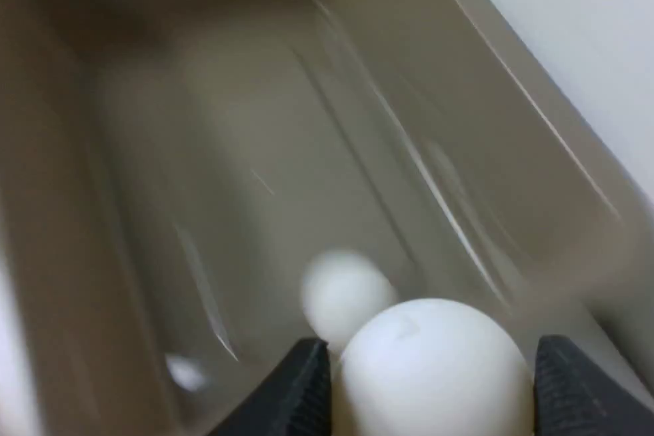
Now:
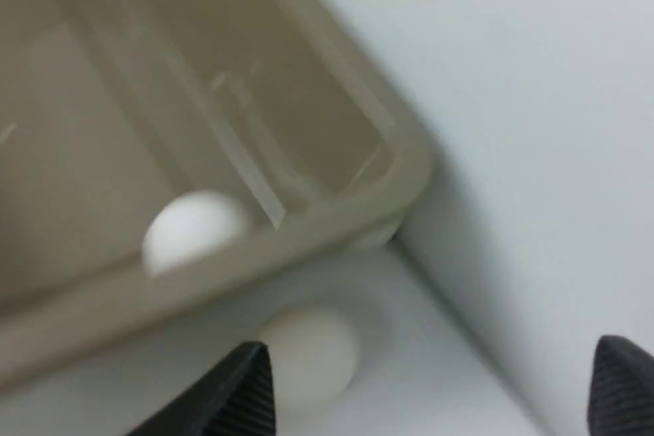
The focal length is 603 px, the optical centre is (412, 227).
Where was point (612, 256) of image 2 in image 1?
out of view
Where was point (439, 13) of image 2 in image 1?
out of view
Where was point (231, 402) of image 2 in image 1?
on the gripper
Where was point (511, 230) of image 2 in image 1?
out of view
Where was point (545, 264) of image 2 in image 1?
out of view
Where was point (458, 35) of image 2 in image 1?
out of view
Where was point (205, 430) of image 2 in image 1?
on the gripper
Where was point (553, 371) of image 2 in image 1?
out of view
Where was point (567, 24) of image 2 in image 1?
out of view
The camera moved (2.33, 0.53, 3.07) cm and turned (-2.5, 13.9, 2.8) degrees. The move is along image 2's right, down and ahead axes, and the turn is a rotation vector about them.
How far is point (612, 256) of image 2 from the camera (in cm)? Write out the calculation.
Match in image 1: out of view, so can't triangulate
Depth by eye ≈ 21.3 cm
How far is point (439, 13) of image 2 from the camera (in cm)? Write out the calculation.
Match in image 1: out of view, so can't triangulate
Depth by eye ≈ 22.1 cm
